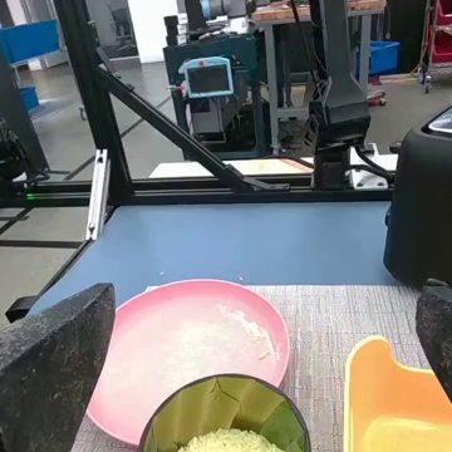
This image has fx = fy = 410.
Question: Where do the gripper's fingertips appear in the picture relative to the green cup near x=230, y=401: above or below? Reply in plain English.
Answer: The gripper's fingertips appear above the green cup near x=230, y=401 in the picture.

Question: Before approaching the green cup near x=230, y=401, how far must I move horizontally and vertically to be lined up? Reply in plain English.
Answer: Move 0.6 centimetres to the left and 12.8 centimetres down to align with the green cup near x=230, y=401.

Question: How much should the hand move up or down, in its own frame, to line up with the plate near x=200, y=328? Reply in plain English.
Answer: The up/down offset of the plate near x=200, y=328 from the tool axis, in the tool frame, is 18.7 centimetres down.

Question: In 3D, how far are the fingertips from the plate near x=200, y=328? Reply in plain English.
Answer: Roughly 32.1 centimetres.

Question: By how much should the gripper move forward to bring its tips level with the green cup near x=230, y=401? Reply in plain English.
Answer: 9.6 centimetres more.

